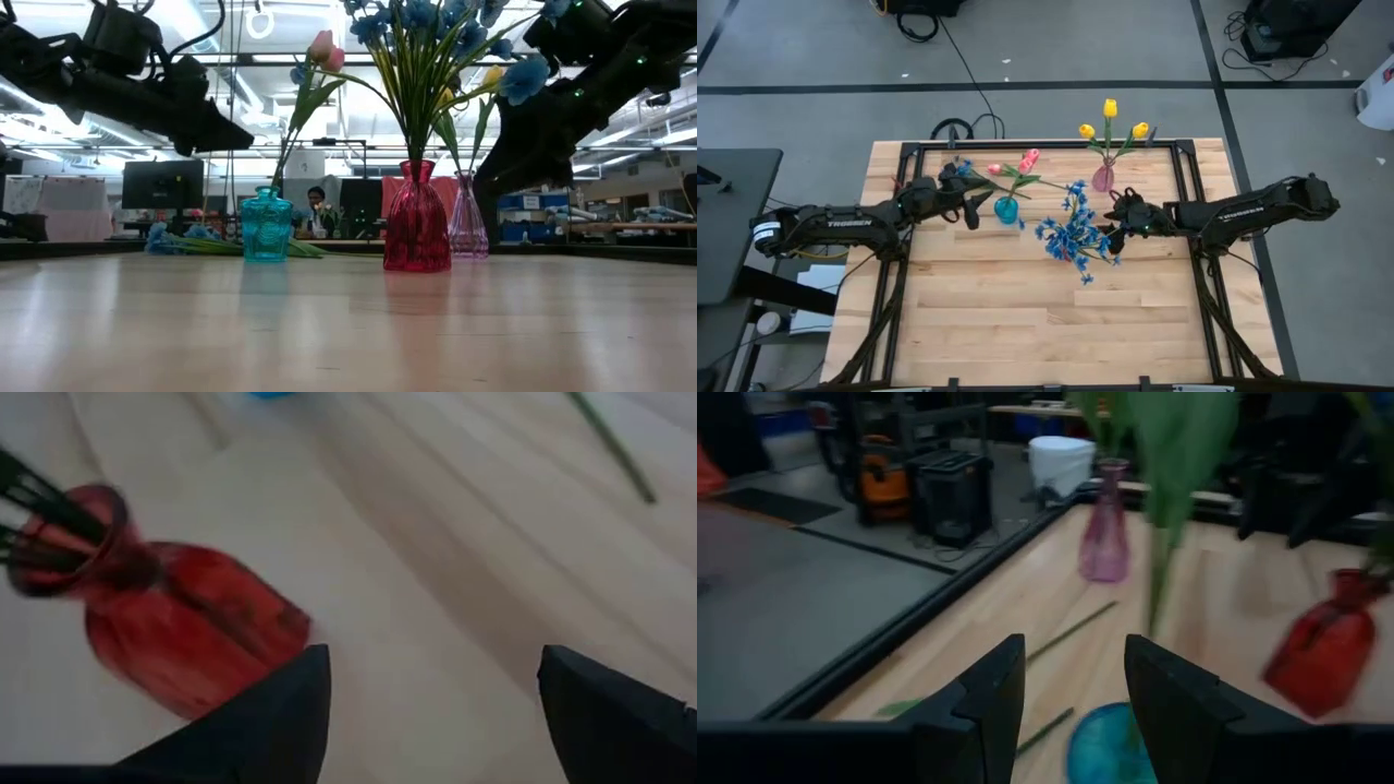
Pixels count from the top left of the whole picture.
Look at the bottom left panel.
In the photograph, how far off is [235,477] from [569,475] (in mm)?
187

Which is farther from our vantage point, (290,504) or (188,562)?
(290,504)

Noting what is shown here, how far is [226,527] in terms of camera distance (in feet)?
0.919

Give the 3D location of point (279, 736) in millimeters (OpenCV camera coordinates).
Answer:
(-10, 21, 71)

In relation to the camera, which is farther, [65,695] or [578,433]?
[65,695]

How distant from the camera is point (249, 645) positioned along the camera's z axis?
7.32 inches

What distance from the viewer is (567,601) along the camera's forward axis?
198 mm

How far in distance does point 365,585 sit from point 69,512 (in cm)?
12.9

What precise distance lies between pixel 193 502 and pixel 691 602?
260 millimetres

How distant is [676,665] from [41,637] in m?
0.310

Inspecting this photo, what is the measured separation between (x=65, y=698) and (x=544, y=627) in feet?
0.763

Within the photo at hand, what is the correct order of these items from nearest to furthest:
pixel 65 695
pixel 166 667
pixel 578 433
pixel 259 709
1. pixel 259 709
2. pixel 166 667
3. pixel 578 433
4. pixel 65 695

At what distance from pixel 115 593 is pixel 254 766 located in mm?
108

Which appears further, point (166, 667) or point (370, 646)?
point (370, 646)

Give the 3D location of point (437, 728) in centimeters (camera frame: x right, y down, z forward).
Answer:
(3.5, 5.5, 19.1)

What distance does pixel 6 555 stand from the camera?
0.428 ft

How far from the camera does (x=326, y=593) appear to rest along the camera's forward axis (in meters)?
0.238

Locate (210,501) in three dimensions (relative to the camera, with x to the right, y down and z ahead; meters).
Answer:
(-0.079, -0.050, 0.294)

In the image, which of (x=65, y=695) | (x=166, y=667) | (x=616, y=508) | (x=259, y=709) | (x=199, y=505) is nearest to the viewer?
(x=259, y=709)

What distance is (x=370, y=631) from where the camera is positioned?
22.0cm

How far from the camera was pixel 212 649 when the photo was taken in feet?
0.569

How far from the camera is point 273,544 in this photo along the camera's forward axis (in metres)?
0.263

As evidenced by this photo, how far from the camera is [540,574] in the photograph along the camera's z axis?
20.7cm
